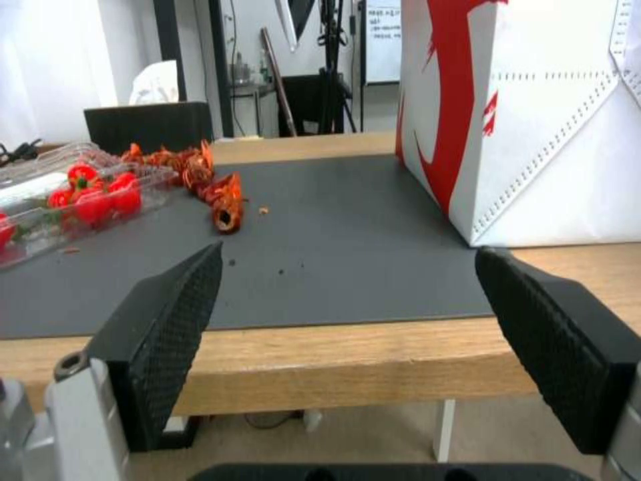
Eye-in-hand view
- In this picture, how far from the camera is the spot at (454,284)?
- About 216 mm.
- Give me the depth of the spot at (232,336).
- Somewhere near 187 mm.
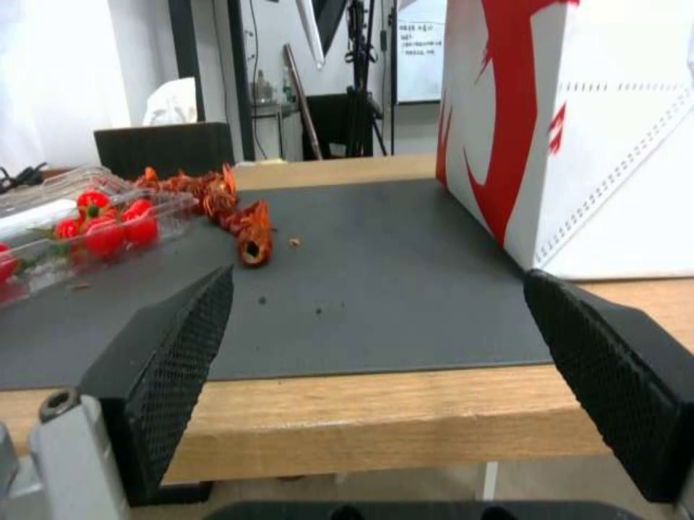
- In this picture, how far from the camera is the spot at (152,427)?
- About 75 mm.
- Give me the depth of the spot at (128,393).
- Somewhere near 69 mm.
